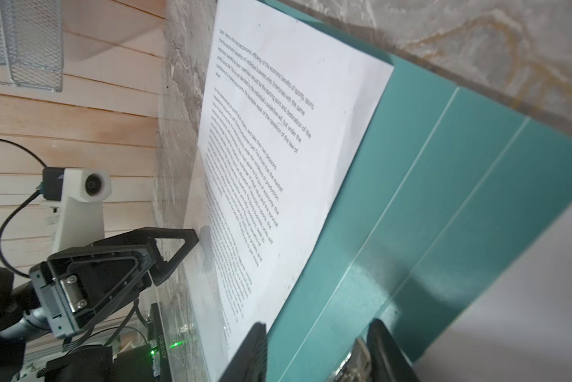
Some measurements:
Along the gripper's pointing direction, would the files at [279, 119] lie beyond a 0.21 m advance?
No
Measure the sideways offset of the files at [279, 119] from the jaws. (in m) Digits only. Use signs: + is right.
-0.017
How far is the metal clip at [347, 379] from where the fingertips are? (in m) Digits only.
0.033
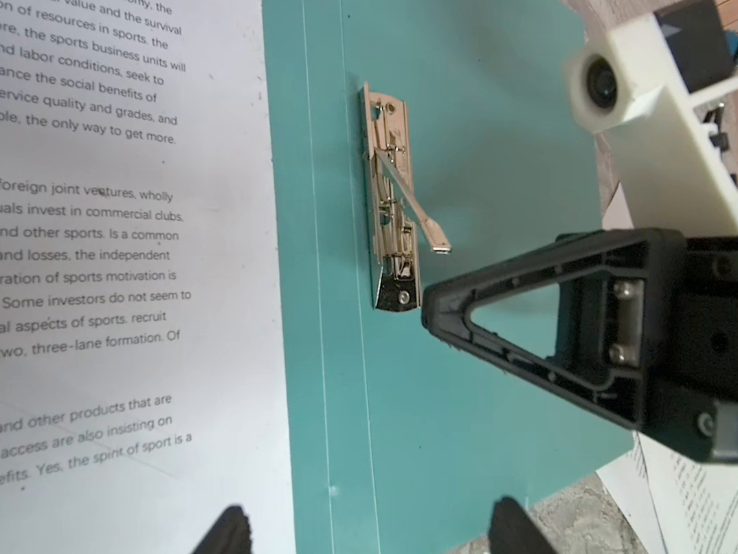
Along the gripper's pointing direction, would the files at [9, 196] lie beyond a 0.1 m advance?
No
Measure the sideways offset of the files at [9, 196] from the jaws. (in m) Digits only. Use signs: + is right.
-0.103
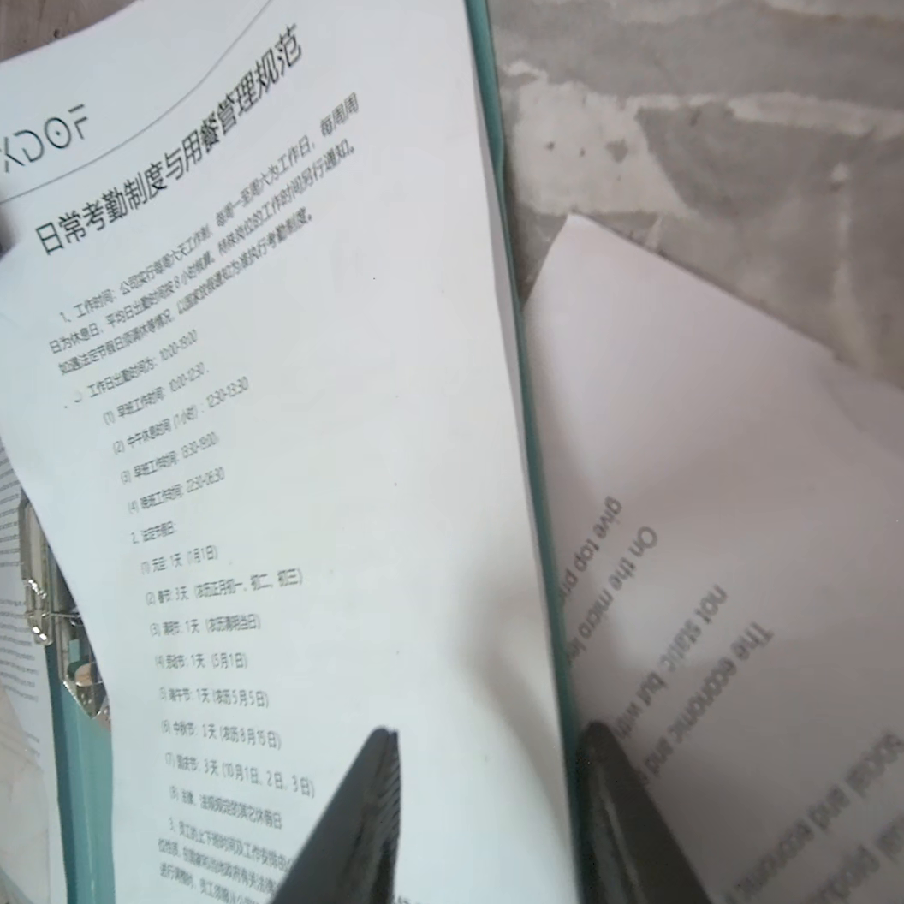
Along the gripper's pointing direction, would the headed sheet at [284, 374] lie beyond a 0.05 m advance?
Yes
Measure the sideways offset of the loose sheet at [862, 594] from the jaws. (in m) Digits only. Count right as positive.
+0.048
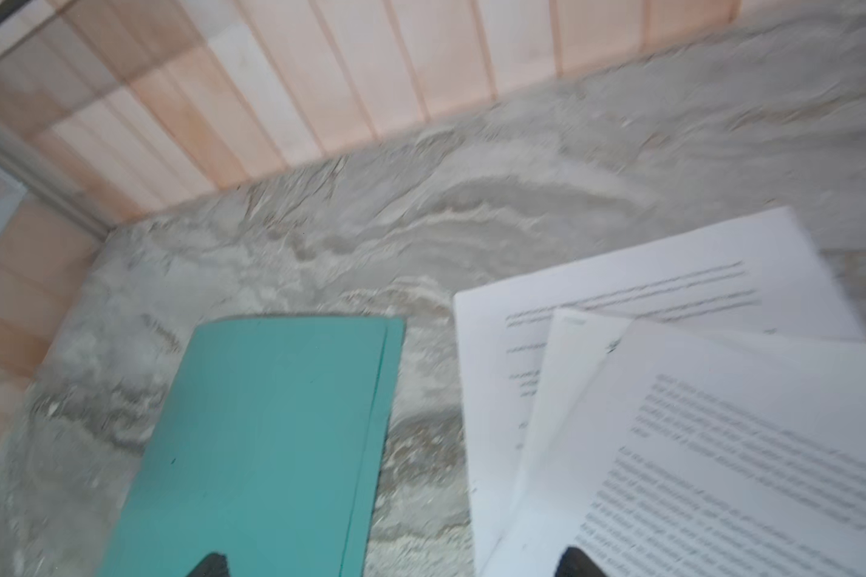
Along the gripper's pointing direction, would the files at [744, 489] lie beyond a 0.04 m advance?
Yes
Measure the sideways offset of the folder at [258, 465] from the jaws. (in m) Digits only. Use signs: + is right.
-0.103
